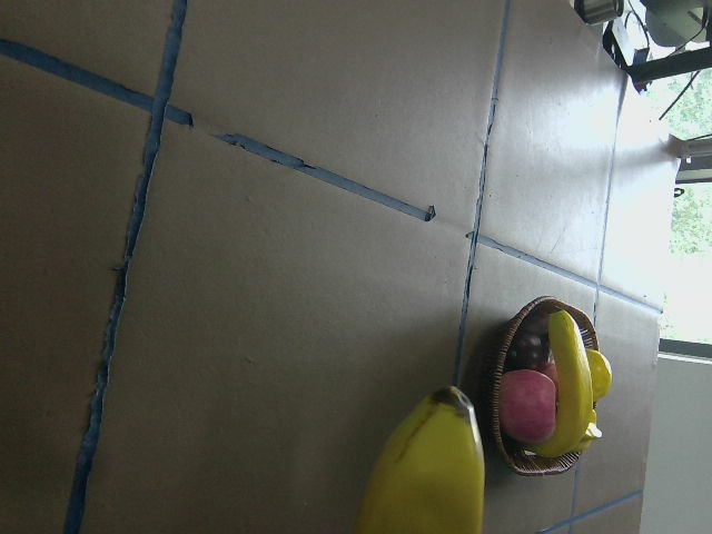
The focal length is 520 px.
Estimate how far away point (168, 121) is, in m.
0.350
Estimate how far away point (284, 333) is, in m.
0.426
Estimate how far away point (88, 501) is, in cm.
32.3
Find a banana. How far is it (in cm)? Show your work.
Pixel: (564, 336)
Edges: (554, 456), (577, 325)
Span in pixels = √((577 − 554)² + (456 − 325)²) = 133 px
Physical span ≈ 15.5 cm
Distance = focal length × physical span ÷ span in pixels = 520 × 15.5 ÷ 133 = 60.6 cm
